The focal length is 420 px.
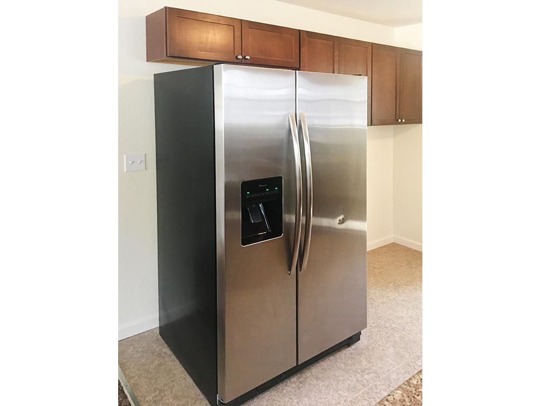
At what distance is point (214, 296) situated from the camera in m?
1.89

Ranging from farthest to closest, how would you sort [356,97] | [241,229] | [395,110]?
[395,110]
[356,97]
[241,229]

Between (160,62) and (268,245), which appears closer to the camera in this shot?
(268,245)

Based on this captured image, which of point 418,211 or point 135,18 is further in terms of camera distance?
point 418,211

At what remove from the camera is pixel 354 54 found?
318 centimetres

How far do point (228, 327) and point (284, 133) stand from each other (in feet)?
3.00

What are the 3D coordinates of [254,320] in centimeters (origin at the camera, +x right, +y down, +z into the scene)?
(-7, 55, 195)

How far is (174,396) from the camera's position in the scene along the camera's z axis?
6.59 feet

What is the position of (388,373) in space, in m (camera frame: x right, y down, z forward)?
(0.61, 0.88, 2.15)

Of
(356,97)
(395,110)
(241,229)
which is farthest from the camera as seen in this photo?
(395,110)

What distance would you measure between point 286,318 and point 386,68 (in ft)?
7.70

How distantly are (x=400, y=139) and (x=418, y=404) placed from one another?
3928 mm

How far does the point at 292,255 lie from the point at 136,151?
1113 mm

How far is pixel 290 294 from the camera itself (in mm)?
2061

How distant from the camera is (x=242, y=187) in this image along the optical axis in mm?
1835

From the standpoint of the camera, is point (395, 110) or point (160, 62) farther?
point (395, 110)

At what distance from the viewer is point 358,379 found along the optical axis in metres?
2.10

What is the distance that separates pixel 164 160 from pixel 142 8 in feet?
2.82

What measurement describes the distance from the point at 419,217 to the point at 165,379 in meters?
2.86

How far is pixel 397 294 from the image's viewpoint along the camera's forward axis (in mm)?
3106

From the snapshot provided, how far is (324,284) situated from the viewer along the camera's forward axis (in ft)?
7.30

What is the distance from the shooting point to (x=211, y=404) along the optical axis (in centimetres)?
193

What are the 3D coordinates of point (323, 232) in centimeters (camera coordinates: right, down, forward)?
(27, 15, 216)
